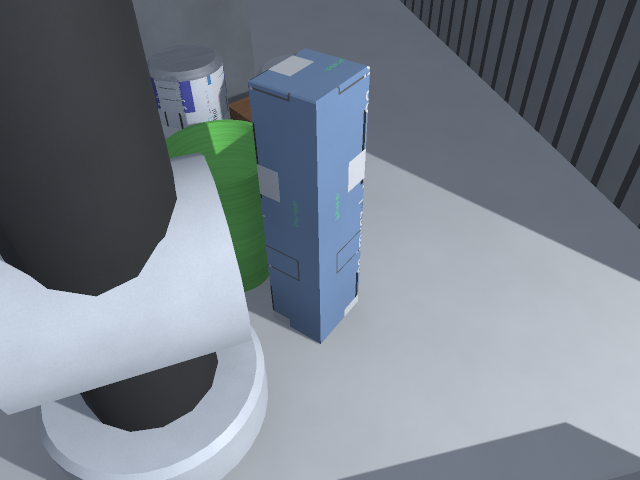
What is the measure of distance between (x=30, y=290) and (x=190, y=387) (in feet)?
0.330

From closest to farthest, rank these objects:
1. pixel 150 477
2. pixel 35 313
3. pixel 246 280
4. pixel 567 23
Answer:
pixel 35 313 → pixel 150 477 → pixel 246 280 → pixel 567 23

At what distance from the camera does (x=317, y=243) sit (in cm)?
29.0

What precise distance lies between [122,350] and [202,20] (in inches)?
15.15

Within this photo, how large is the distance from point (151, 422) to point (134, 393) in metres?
0.027

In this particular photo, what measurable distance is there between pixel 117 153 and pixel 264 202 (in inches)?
5.16

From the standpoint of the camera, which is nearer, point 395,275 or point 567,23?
point 395,275

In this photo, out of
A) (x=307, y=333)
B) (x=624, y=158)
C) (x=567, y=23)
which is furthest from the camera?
(x=567, y=23)

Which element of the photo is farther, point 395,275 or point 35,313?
point 395,275

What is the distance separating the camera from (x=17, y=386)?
202 mm

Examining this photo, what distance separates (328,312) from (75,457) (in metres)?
0.159

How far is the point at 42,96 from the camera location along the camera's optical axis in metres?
0.146

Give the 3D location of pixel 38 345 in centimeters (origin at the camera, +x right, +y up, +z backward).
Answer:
(-10.4, -3.9, -19.8)

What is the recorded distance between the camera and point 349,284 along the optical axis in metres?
0.351

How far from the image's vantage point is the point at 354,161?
0.287 meters

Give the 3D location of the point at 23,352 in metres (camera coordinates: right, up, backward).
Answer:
(-0.109, -0.041, -0.197)

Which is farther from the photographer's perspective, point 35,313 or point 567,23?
point 567,23

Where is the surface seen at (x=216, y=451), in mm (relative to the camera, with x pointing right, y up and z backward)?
(-51, -105, -265)

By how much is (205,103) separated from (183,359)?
0.198 meters

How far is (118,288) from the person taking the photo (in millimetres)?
202

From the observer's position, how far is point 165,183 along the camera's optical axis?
202mm

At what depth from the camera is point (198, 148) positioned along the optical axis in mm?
365

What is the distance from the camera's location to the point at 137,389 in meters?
0.246
